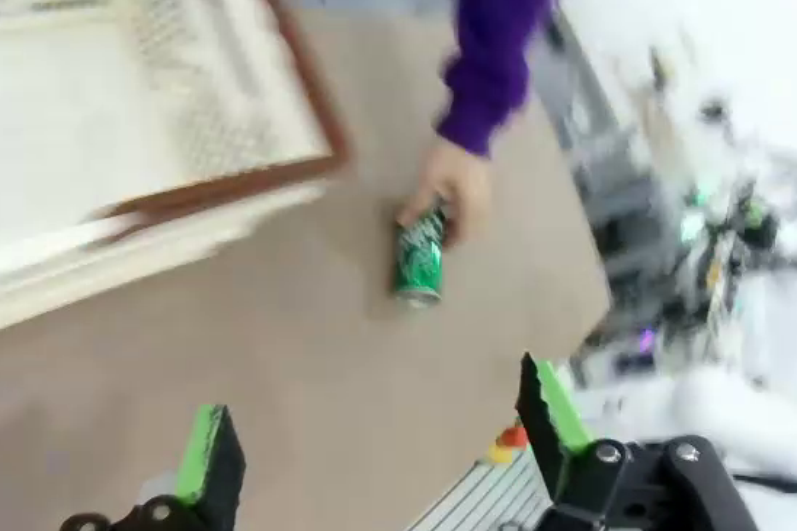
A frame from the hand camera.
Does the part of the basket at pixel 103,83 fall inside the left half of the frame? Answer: Yes
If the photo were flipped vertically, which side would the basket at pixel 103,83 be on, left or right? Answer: Left
